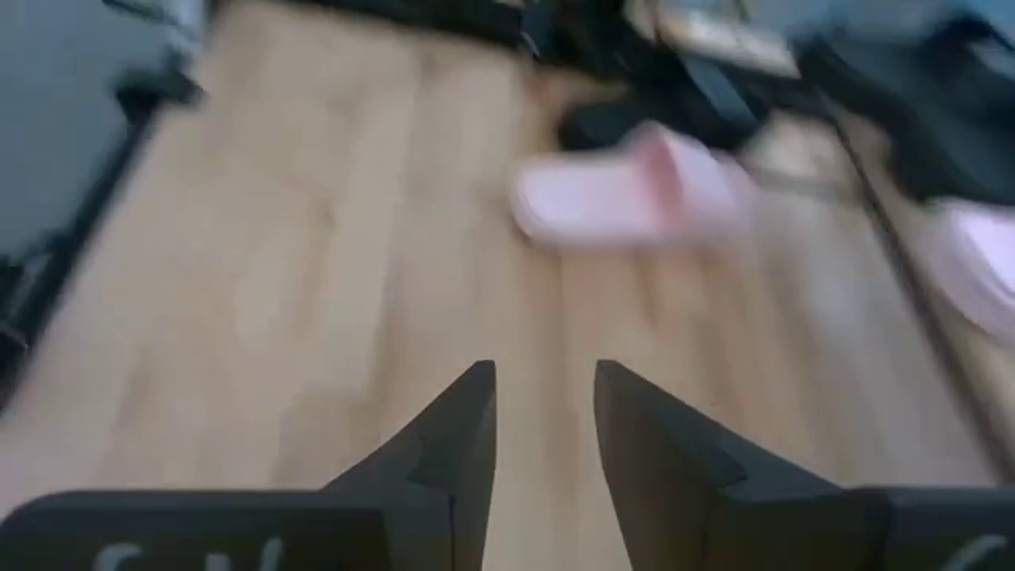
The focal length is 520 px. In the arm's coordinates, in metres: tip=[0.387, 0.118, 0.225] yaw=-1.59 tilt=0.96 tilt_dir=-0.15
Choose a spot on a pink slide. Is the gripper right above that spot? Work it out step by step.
Pink slide: at (636, 189)
Going straight down, the gripper lands at: (448, 535)
Offset right in the picture ≈ 0.142 m
Offset up in the picture ≈ 0.272 m
Picture right, in the arm's axes = (cos(yaw), sin(yaw)) = (cos(-1.59), sin(-1.59)) = (-0.019, -1.000)
Picture up, in the arm's axes = (-sin(yaw), cos(yaw)) = (1.000, -0.019)
Move = offset right × picture right + offset up × picture up = 0.142 × (-0.019, -1.000) + 0.272 × (1.000, -0.019) = (0.269, -0.147) m
Goal = tip + move = (0.387, 0.118) + (0.269, -0.147) = (0.656, -0.029) m
Length of the move = √(0.269² + (-0.147)²) = 0.307 m
Lined up (within 0.02 m)? 0.307 ≥ 0.02, so no
